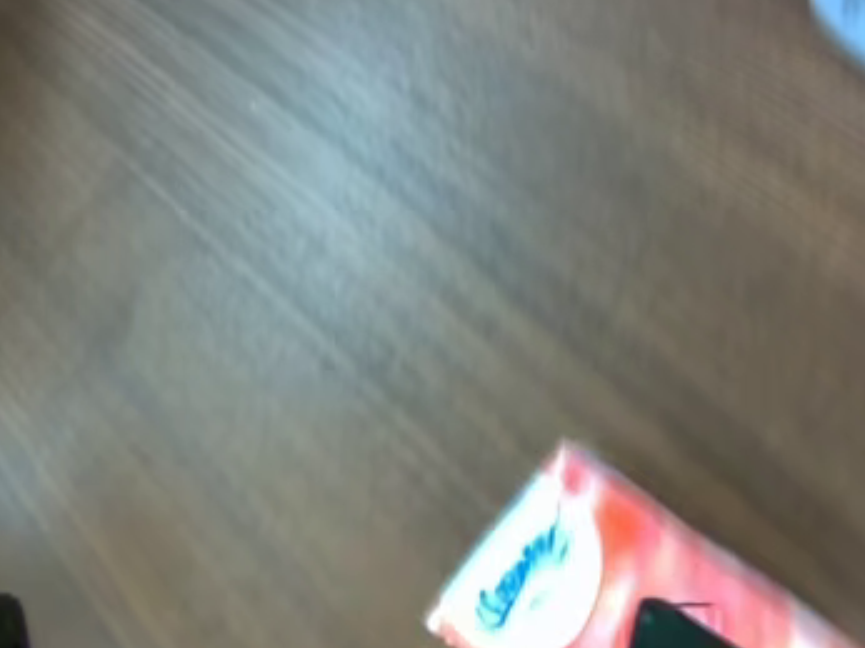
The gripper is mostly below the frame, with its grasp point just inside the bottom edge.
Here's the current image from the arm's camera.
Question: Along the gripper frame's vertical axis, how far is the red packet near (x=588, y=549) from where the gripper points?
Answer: Go 4.2 cm down.

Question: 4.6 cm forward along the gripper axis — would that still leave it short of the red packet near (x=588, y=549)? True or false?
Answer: True

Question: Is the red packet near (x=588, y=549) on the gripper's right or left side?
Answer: The answer is right.

